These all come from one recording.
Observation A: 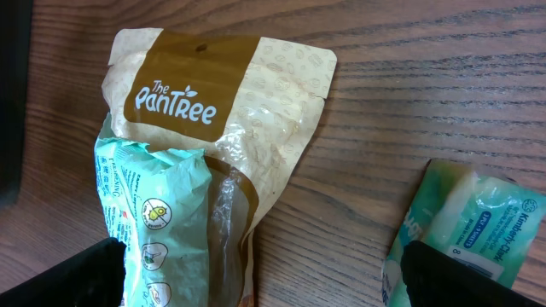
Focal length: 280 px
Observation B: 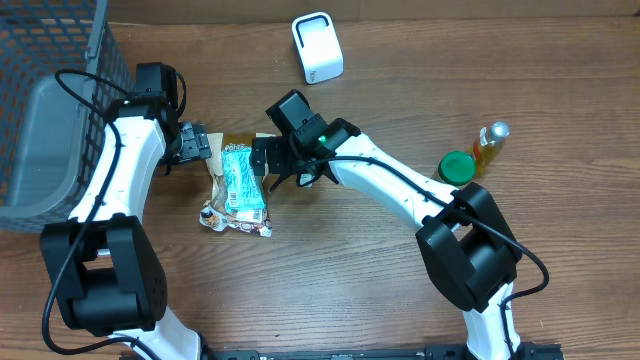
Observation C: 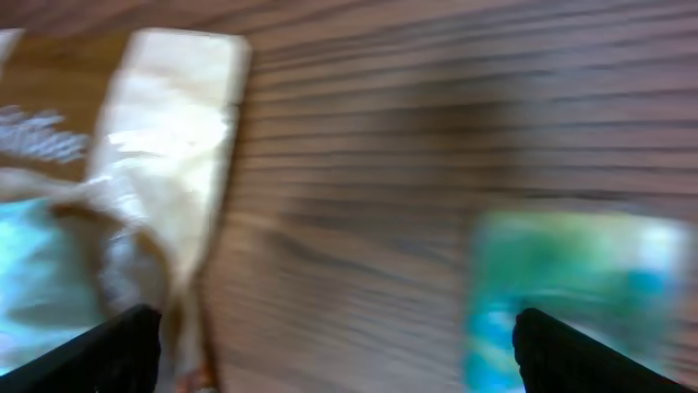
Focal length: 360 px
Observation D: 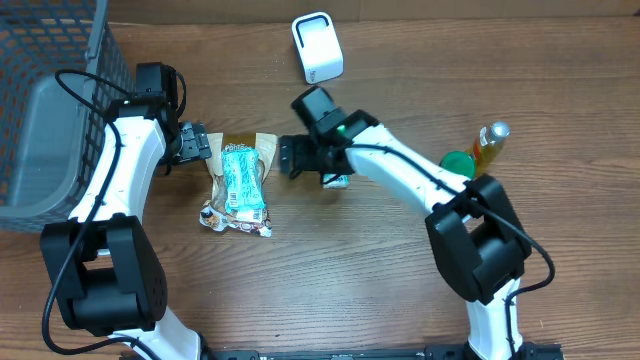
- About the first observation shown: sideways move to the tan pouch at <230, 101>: left 21 mm
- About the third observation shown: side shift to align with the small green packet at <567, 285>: right 61 mm
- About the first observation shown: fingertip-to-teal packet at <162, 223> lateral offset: left 43 mm
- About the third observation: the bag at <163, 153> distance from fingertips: 92 mm
